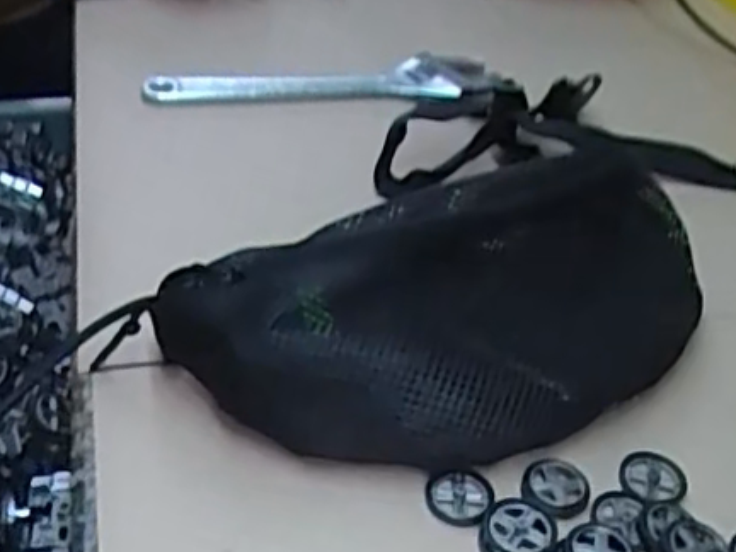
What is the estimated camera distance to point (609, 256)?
19.05 inches

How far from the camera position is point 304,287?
40.1cm

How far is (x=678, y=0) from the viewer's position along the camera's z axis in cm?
83.3

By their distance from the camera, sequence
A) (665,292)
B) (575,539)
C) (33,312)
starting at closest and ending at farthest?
1. (575,539)
2. (665,292)
3. (33,312)

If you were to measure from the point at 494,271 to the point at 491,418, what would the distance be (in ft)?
0.23

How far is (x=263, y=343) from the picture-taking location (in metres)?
0.40

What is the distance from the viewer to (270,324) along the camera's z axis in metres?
0.40

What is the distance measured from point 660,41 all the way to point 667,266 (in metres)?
0.36

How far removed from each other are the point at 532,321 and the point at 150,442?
17.6cm

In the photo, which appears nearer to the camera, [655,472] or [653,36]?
[655,472]

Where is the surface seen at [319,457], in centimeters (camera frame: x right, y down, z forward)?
(-2.0, 7.5, 41.0)

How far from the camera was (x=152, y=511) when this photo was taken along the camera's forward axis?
0.40 meters

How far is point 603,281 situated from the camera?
47.6cm

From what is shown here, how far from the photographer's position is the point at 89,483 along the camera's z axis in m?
0.40

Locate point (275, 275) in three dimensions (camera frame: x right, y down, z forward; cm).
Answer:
(-3.8, 0.0, 40.3)

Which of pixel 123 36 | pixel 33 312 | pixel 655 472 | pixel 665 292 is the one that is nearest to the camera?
pixel 655 472

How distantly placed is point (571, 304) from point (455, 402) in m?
0.09

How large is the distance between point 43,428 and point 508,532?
0.732 ft

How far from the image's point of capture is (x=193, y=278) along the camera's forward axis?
0.41 metres

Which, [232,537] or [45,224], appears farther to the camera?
[45,224]

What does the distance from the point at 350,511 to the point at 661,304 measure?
198 mm

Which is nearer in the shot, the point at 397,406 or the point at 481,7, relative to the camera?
the point at 397,406

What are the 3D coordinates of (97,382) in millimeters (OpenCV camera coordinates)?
(-119, 47, 435)
